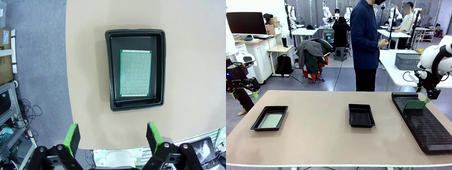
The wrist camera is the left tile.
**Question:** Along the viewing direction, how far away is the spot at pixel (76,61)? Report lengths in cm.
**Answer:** 29.9 cm

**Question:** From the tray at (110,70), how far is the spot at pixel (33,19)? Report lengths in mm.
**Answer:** 1229 mm

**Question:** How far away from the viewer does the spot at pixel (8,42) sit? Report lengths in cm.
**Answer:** 95.4 cm

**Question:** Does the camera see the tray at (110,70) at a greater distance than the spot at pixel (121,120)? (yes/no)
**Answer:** no

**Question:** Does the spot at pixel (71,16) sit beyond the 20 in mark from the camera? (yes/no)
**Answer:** no

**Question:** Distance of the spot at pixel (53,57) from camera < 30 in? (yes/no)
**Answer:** no

